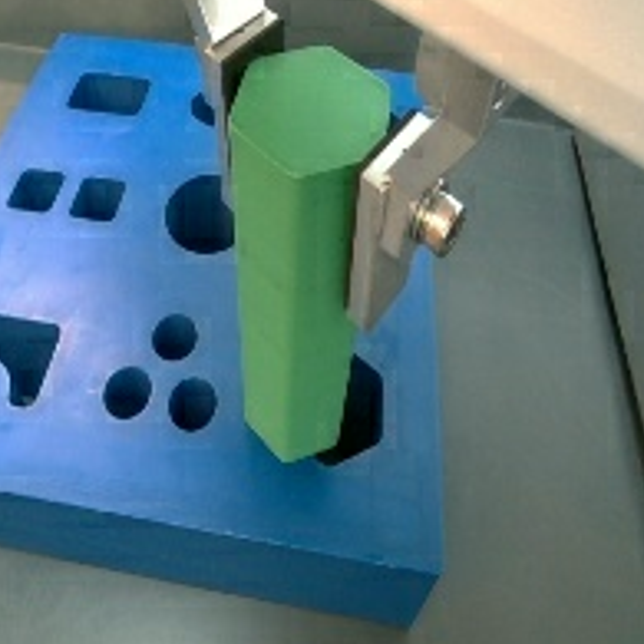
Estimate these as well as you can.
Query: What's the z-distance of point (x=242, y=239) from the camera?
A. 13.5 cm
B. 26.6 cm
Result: A
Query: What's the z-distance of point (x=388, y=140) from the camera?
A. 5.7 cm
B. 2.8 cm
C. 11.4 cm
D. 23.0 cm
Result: C
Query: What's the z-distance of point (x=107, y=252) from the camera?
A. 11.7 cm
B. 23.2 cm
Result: B
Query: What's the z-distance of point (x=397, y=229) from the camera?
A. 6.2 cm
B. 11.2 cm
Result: B
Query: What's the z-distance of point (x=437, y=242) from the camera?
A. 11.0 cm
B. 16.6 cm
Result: A
